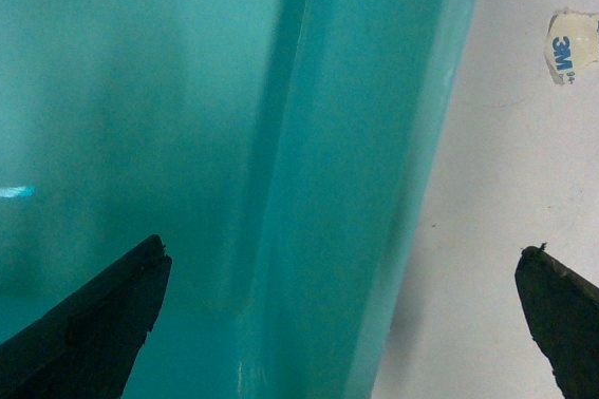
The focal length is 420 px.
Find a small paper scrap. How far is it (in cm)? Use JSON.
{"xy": [582, 39], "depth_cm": 15.7}
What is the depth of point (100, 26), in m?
0.138
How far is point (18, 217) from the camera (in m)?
0.146
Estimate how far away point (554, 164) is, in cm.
16.5
